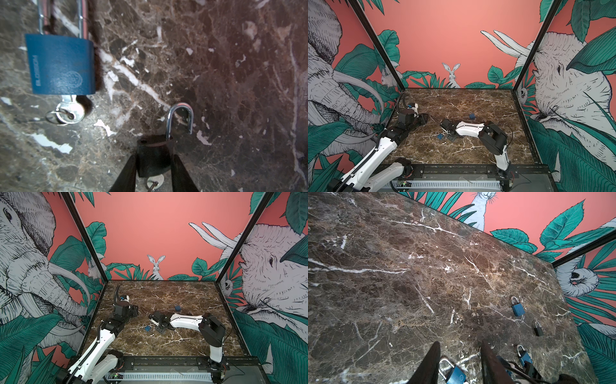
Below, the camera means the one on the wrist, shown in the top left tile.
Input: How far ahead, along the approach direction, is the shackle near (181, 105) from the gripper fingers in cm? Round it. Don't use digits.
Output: two centimetres
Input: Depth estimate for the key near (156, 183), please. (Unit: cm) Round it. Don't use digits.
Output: eleven centimetres
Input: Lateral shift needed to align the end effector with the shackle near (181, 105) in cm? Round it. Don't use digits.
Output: three centimetres right
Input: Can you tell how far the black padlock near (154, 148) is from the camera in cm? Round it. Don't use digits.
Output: eight centimetres
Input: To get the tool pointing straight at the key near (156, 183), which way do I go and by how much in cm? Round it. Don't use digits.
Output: zero centimetres right / three centimetres down
